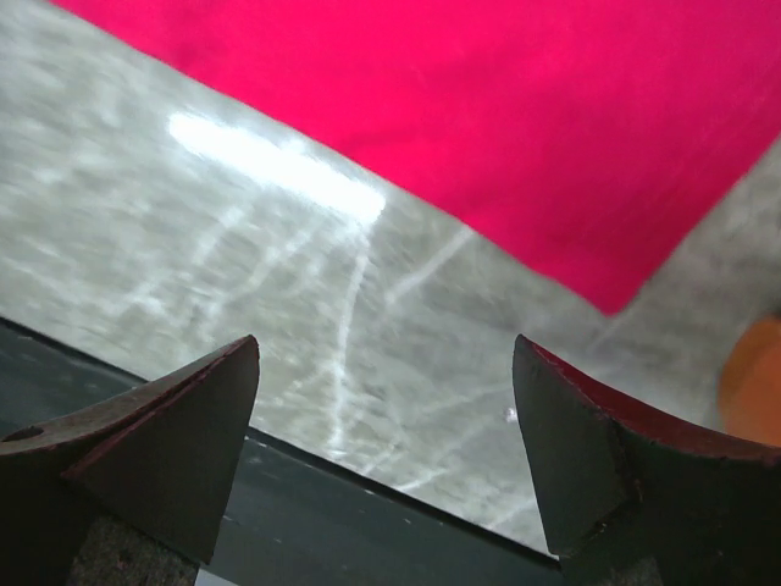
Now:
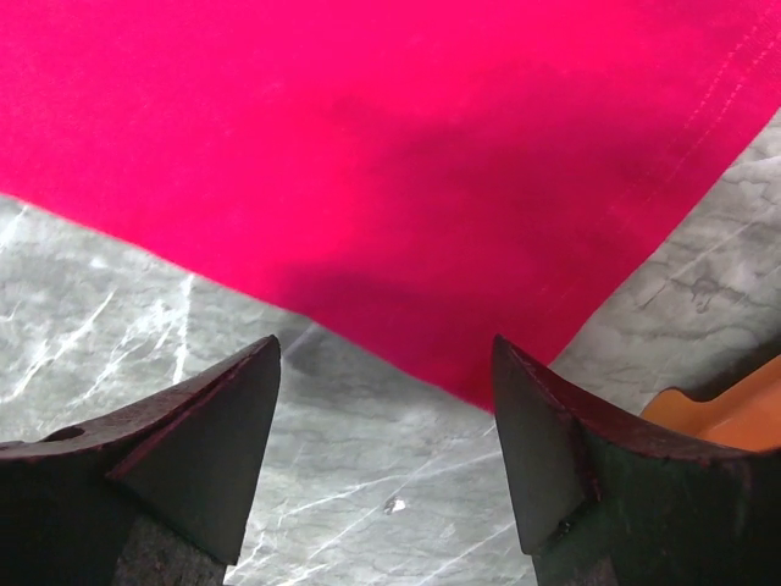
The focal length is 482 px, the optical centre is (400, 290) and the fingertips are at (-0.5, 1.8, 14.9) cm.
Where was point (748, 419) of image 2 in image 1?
out of view
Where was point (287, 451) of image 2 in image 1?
[428, 350]
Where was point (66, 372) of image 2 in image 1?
[286, 272]
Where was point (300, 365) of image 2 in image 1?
[445, 273]
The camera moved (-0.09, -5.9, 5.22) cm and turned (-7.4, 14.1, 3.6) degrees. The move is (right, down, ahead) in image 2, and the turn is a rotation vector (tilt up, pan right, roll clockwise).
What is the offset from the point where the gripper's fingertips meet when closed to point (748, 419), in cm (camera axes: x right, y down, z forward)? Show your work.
In image 1: out of view, so can't triangulate
Depth ≈ 14.0 cm
Right of the camera ≈ 10.3 cm
Down from the camera ≈ 3.8 cm
Offset = (right, down, depth) - fingertips = (10.3, 3.8, 14.0) - (-0.5, 1.8, 14.9) = (10.8, 2.0, -0.9) cm
Would the fingertips close on that exact spot? no
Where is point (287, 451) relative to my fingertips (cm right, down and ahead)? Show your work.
In image 1: (428, 350)
Lens distortion: small
Without the rotation = (428, 350) rotated by (7.4, -14.1, -3.6) degrees = (310, 289)
Shift in y = 289 - 451 = -162 px
Pixels from centre = 289 - 290 = -1 px
Depth = (focal length * move down - pixels from centre * move ahead) / shift = (482 * (-5.9) - (-1) * 5.22) / (-162) = (-2843.8 - (-5.22)) / (-162) = -2838.58 / (-162) = 17.5 cm
Right of the camera = (x - centre x) * depth / focal length = (287 - 400) * 17.5 / 482 = -4.1 cm
Down from the camera = (y - centre y) * depth / focal length = (451 - 290) * 17.5 / 482 = 5.8 cm
Offset = (right, down, depth) - fingertips = (-4.1, 5.8, 17.5) - (-0.5, 1.8, 14.9) = (-3.6, 4.0, 2.6) cm
Would the fingertips close on that exact spot? no
